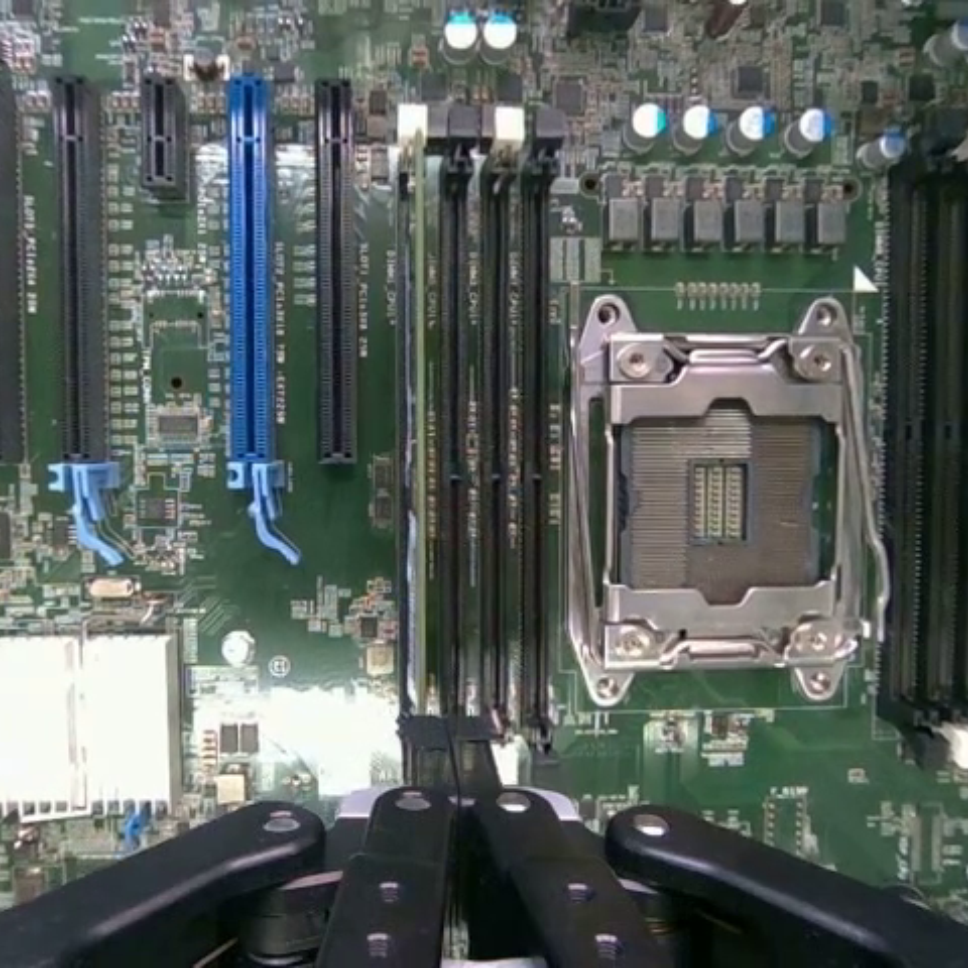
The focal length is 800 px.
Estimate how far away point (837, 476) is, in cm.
20.1
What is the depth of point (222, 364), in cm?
19.5
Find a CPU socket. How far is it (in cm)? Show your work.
Location: (720, 495)
Edge pixels: (728, 335), (728, 668)
Size in the image = 668 - 335 = 333 px
Physical size ≈ 8.3 cm
Depth = focal length * physical size / size in the image = 800 * 8.3 / 333 = 19.9 cm
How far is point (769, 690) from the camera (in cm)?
20.4
